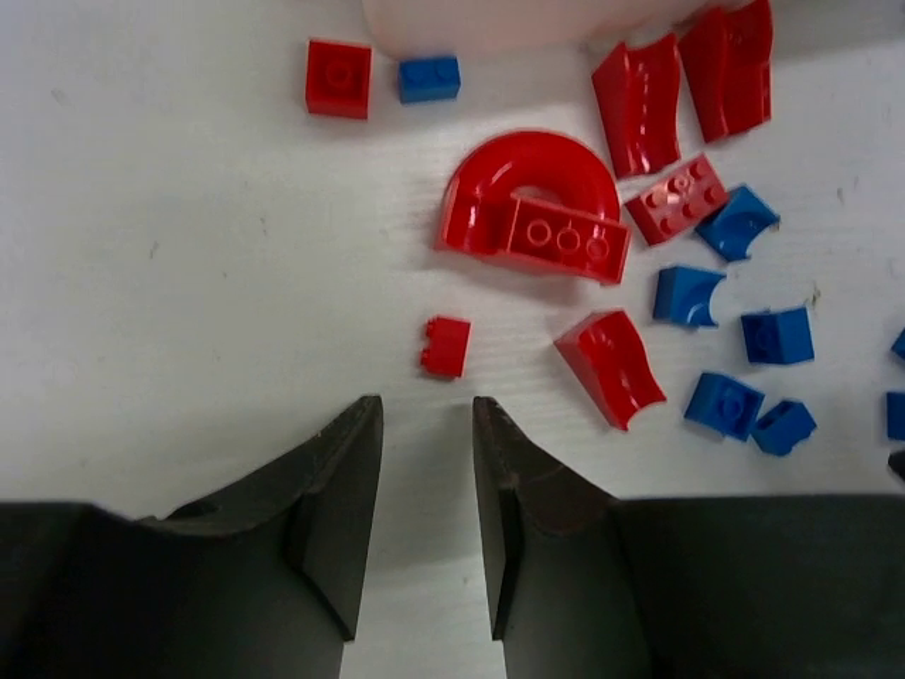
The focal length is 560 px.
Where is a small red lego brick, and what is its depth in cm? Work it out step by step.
Position in the image: (683, 198)
Edge pixels: (640, 225), (717, 178)
Size in pixels = √((717 − 640)² + (225 − 178)²) = 90 px
True size ≈ 2.5 cm
Depth = focal length × true size / size in pixels = 560 × 2.5 / 90 = 15.6 cm
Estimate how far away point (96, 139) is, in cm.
14.2
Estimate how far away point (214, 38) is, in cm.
14.6
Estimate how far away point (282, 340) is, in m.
0.150
